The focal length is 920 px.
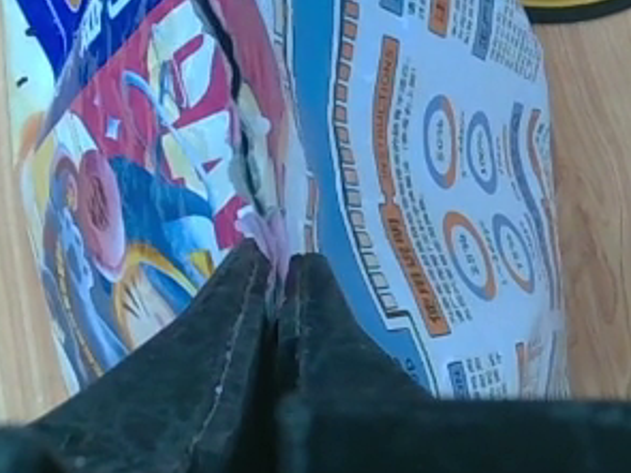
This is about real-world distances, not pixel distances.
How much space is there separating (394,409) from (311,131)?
0.14 metres

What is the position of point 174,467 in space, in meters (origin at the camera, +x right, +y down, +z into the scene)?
(-0.010, 0.016, 0.066)

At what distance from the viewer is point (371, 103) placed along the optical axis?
7.61 inches

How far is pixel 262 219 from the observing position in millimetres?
137

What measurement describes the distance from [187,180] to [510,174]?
5.03 inches

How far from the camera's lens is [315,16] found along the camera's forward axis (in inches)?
6.72

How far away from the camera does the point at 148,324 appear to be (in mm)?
216

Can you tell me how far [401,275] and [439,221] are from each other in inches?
1.13

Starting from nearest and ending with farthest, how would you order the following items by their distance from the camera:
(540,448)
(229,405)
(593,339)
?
(540,448) → (229,405) → (593,339)

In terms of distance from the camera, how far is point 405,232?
203 millimetres

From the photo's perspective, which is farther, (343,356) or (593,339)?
(593,339)

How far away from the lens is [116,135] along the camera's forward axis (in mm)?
203

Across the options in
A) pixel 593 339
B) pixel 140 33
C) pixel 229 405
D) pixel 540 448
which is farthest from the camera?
pixel 593 339

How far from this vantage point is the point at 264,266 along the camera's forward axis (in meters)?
0.13

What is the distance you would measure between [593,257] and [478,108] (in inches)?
7.71

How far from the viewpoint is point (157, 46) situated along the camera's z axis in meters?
0.17

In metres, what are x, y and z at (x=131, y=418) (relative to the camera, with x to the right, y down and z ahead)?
(-0.016, 0.016, 0.083)

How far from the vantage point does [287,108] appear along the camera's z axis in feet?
0.48

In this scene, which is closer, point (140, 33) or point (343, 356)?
point (343, 356)

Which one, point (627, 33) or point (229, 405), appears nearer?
point (229, 405)

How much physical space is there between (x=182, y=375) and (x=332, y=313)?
0.03m

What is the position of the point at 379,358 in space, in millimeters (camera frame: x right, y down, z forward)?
(7, 13, 100)
